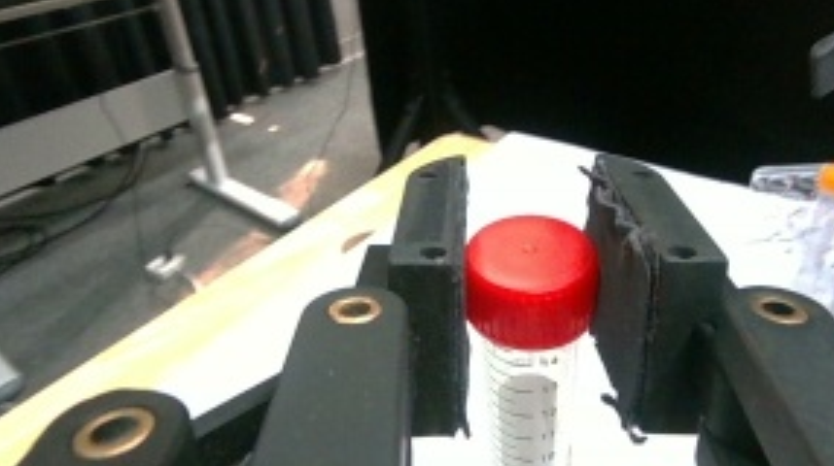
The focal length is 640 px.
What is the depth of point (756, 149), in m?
1.251
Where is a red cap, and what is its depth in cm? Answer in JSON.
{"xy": [532, 257], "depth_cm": 9.2}
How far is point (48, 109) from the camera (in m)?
1.887
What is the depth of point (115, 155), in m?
2.216
